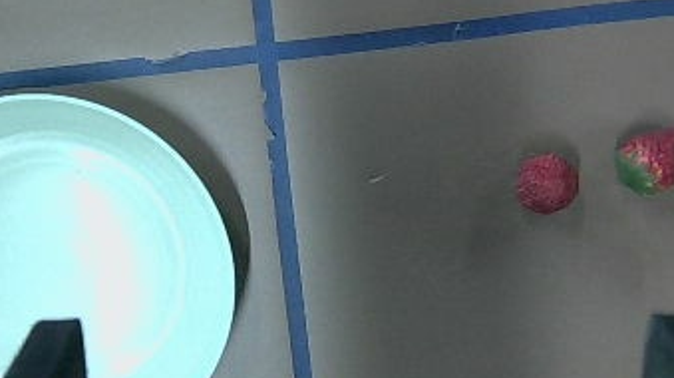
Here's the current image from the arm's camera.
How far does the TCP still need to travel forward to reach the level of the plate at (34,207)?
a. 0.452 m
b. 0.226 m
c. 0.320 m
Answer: c. 0.320 m
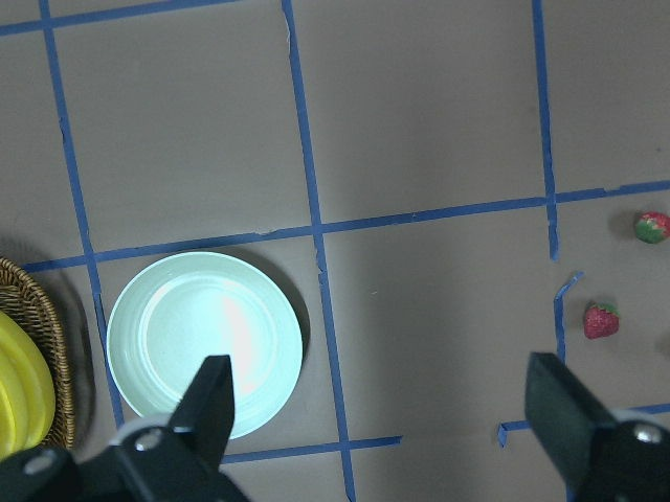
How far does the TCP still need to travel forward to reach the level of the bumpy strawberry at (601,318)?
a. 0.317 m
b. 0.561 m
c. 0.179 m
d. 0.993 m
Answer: a. 0.317 m
